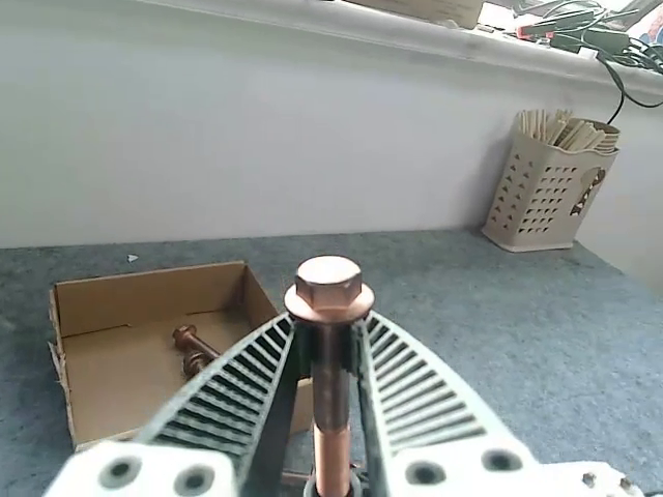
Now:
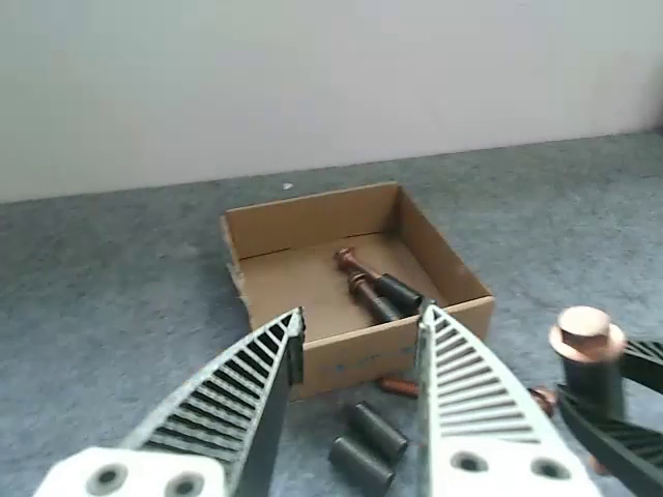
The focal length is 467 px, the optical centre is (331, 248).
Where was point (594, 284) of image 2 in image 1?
hidden
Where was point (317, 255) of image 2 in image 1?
[155, 332]
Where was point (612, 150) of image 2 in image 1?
[432, 243]
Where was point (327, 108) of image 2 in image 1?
[180, 184]
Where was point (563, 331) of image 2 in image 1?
moved
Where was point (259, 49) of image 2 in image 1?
[110, 122]
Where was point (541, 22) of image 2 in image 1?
[374, 132]
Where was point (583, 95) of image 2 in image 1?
[410, 195]
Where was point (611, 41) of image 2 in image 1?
[430, 154]
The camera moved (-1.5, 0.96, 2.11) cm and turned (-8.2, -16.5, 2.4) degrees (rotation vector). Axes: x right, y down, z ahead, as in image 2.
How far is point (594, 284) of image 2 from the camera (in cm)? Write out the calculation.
Match in image 1: hidden, so can't triangulate
Depth by eye: about 37.2 cm
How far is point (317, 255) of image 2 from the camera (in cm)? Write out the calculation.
Match in image 1: (155, 332)
Lens distortion: small
Without the rotation = (155, 332) rotated by (8.2, 16.5, -2.4) degrees = (301, 265)
Disparity in x = 301 - 317 = -16 px
Pixels from centre = 301 - 331 = -30 px
Depth = (focal length * move right - pixels from centre * move ahead) / disparity = (467 * (-1.5) - (-30) * 2.11) / (-16) = (-700.5 - (-63.3)) / (-16) = -637.2 / (-16) = 39.8 cm
